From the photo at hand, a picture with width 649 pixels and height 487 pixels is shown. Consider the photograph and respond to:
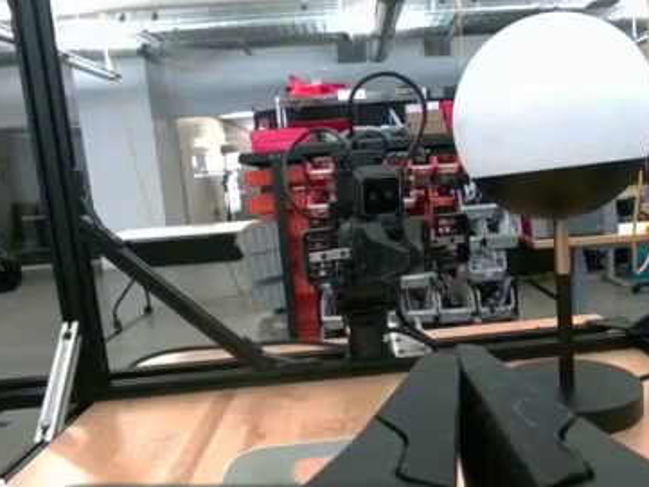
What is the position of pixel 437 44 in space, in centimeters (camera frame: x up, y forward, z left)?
(175.5, 513.4, -100.8)

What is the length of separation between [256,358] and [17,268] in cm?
54.2

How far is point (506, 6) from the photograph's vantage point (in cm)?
482.5

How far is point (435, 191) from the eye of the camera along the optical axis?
2311 mm

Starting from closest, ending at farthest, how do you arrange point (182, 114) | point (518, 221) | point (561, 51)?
point (561, 51) → point (518, 221) → point (182, 114)

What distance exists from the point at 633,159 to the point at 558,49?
0.392 ft

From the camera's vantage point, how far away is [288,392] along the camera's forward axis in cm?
73.3

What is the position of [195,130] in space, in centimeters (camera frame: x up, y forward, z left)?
(98.1, 532.4, 110.4)

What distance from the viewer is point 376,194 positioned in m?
0.628

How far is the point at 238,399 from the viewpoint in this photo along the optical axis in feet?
2.407

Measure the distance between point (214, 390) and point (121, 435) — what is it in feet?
0.446

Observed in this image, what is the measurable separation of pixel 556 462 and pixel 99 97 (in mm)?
5759

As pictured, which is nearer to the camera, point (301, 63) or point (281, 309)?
point (281, 309)

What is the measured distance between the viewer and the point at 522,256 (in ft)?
8.422

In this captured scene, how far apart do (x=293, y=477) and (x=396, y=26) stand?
502.4cm

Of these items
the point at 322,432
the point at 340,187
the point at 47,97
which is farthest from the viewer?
the point at 47,97

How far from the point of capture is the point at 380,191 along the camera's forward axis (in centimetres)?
62.6

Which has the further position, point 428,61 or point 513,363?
point 428,61

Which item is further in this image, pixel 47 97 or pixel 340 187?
pixel 47 97

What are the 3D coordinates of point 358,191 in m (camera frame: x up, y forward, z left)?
(0.057, 0.653, -0.040)

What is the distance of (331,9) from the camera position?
496.9 centimetres

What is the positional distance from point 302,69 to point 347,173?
4.871 m

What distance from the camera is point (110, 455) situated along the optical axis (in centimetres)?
61.8
